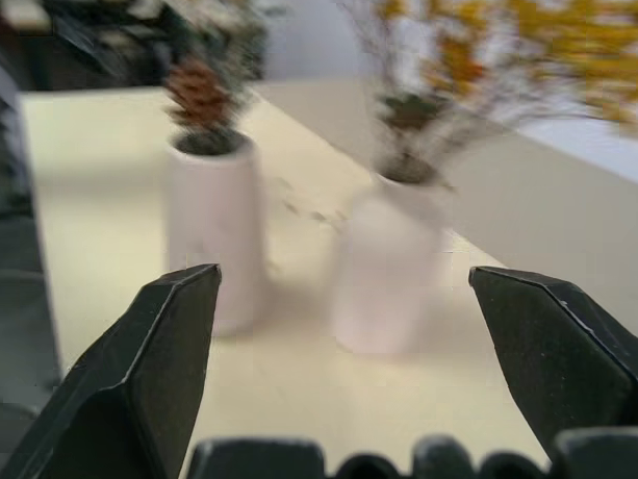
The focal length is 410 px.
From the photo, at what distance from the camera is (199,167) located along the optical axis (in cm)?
24.0

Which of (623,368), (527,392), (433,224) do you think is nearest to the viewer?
(623,368)

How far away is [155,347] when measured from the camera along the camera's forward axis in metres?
0.064

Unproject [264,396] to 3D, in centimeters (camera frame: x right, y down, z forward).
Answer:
(-3.6, 10.3, 27.1)

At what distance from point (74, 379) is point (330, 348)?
0.265m

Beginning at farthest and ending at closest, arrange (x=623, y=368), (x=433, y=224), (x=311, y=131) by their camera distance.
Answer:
(x=311, y=131) → (x=433, y=224) → (x=623, y=368)

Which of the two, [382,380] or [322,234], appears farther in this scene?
[322,234]

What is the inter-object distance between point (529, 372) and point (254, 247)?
216mm

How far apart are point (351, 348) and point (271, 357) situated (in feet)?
0.197

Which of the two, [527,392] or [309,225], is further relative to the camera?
[309,225]

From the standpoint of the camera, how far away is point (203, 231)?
0.259 m

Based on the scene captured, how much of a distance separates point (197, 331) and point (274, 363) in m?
0.220

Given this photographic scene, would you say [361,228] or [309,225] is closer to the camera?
[361,228]

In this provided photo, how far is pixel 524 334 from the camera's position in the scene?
82 millimetres

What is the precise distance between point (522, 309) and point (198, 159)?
7.94 inches

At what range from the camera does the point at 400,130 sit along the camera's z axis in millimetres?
233

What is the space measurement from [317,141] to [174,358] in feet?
1.968

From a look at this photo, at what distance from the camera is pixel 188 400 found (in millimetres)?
77

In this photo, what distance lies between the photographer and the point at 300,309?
0.338m

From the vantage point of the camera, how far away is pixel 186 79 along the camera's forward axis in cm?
23.1

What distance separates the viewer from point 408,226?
0.246 metres

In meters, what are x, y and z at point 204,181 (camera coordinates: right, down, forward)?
(-0.068, -0.034, 0.244)

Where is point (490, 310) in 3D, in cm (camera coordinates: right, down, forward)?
(4.0, 1.7, 9.6)
